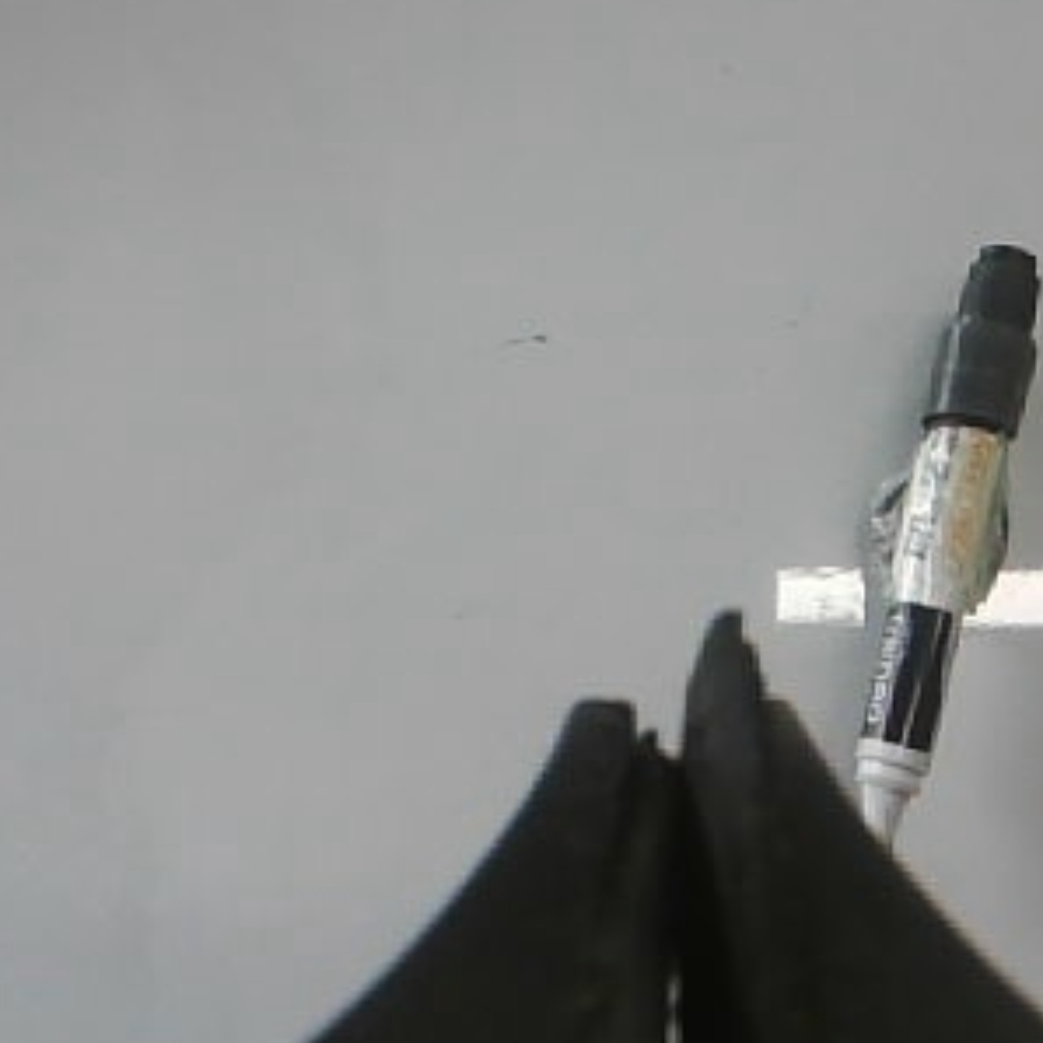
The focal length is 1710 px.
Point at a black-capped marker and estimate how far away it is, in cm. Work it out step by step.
Position in the image: (950, 526)
Edges: (873, 532), (1005, 552)
Span in pixels = √((1005 - 873)² + (552 - 532)²) = 134 px
Physical span ≈ 2.8 cm
Depth = focal length · physical span / span in pixels = 1710 · 2.8 / 134 = 35.7 cm
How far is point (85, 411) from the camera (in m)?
0.37
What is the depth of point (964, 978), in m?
0.08
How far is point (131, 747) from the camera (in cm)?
36.1
